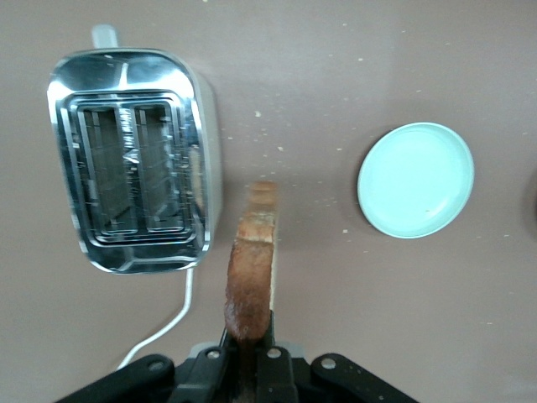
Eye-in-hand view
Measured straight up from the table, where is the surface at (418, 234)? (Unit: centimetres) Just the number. 1.6
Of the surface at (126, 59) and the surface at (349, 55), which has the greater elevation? surface at (126, 59)
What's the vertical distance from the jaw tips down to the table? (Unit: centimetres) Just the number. 39.7
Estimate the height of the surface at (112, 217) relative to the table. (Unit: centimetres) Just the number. 16.6
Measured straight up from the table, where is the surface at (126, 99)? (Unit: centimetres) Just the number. 18.3
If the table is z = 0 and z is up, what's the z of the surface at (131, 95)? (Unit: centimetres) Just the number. 18.4
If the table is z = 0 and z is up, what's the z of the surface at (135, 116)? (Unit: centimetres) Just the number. 17.9
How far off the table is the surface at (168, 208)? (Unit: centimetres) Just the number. 17.1
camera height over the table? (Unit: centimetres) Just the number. 53.9
